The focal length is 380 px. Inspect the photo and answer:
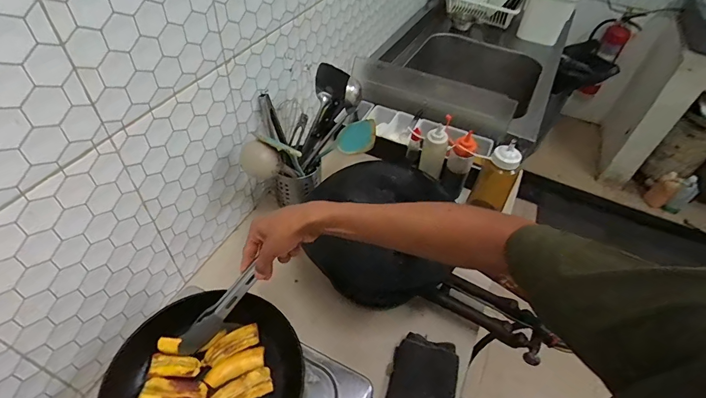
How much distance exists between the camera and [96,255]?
0.59 metres

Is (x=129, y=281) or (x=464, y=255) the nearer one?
(x=464, y=255)

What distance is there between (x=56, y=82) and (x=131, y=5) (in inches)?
5.46

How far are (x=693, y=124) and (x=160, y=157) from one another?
8.635ft

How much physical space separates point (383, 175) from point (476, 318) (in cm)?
35.1

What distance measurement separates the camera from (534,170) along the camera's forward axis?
7.615 feet

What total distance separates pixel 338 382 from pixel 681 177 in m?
2.56

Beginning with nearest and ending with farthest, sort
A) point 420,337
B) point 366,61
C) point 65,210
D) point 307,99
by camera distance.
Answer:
point 65,210 → point 420,337 → point 307,99 → point 366,61

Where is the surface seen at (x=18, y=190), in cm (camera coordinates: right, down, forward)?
(-39.7, -1.0, 45.2)

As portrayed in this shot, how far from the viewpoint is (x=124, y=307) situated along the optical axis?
2.267 ft

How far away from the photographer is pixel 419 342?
0.75 meters

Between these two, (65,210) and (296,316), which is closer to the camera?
(65,210)

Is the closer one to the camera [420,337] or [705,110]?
[420,337]

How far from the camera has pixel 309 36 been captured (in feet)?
3.08

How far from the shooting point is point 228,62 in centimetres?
70.7

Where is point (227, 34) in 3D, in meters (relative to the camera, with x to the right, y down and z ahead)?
(-0.223, -0.293, 0.679)

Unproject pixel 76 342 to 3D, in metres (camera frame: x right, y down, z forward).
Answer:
(-0.450, 0.233, 0.620)

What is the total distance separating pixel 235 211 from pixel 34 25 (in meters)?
0.56

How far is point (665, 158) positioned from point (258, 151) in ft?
8.44

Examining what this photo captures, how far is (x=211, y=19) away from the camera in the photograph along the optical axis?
24.83 inches

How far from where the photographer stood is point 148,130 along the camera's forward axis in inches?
23.33

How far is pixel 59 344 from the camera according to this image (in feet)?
1.93

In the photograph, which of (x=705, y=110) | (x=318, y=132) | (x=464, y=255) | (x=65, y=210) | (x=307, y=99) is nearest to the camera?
(x=464, y=255)
